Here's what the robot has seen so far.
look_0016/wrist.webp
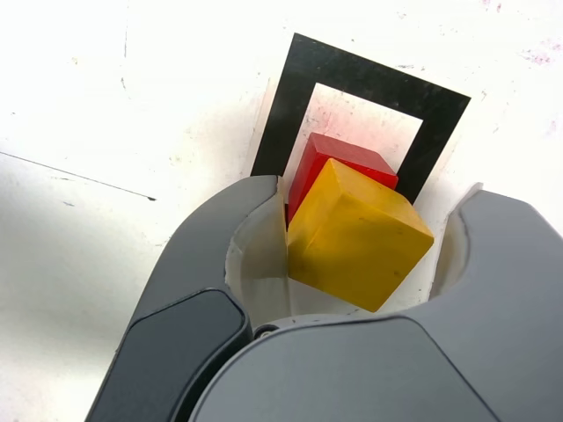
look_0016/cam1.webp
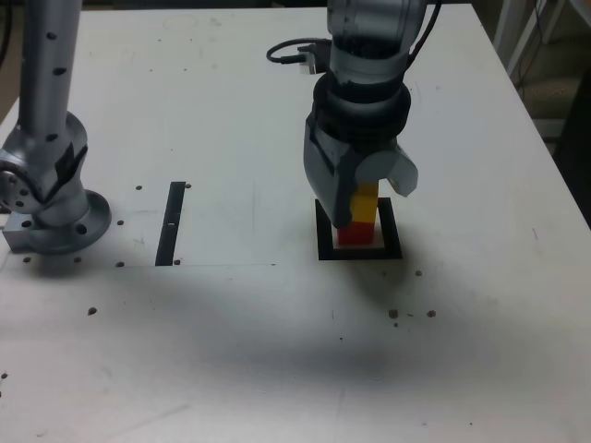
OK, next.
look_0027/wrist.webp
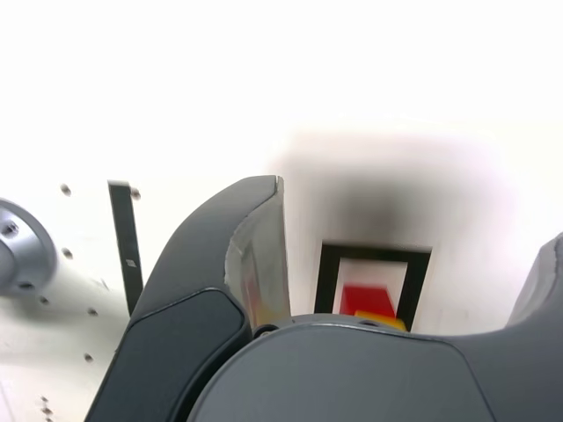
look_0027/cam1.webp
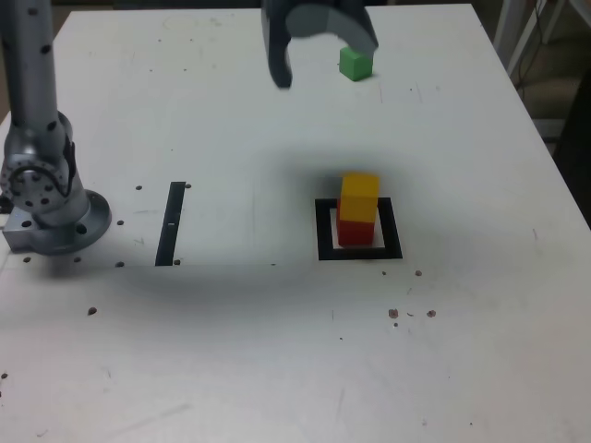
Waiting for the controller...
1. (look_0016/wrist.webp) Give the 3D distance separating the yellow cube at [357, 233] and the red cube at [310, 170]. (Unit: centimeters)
4.7
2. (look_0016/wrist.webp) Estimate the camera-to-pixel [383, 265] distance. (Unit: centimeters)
12.4
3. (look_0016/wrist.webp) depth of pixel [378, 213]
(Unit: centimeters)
11.8
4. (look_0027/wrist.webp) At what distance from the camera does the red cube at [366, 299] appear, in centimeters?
30.8
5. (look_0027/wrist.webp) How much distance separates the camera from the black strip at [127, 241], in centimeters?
32.1
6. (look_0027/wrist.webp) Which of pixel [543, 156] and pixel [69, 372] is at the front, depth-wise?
pixel [543, 156]
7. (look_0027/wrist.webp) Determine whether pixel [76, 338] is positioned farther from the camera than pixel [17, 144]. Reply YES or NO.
YES
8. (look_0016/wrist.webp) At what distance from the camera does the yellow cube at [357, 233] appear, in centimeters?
12.1
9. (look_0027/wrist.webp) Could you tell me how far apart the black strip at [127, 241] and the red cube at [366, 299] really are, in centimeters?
22.7
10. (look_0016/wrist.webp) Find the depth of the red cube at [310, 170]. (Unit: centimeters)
15.7
